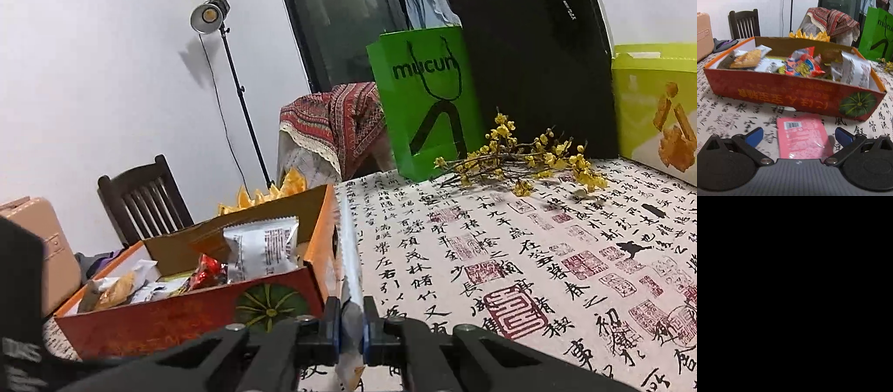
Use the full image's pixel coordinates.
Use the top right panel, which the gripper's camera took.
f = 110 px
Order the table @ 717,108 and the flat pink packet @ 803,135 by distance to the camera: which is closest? flat pink packet
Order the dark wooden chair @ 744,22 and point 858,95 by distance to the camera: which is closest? point 858,95
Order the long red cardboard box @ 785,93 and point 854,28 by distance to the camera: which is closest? long red cardboard box @ 785,93
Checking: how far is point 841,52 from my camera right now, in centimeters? 15.6
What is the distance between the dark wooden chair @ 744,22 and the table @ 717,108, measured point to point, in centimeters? 95.3
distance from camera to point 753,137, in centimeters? 10.8
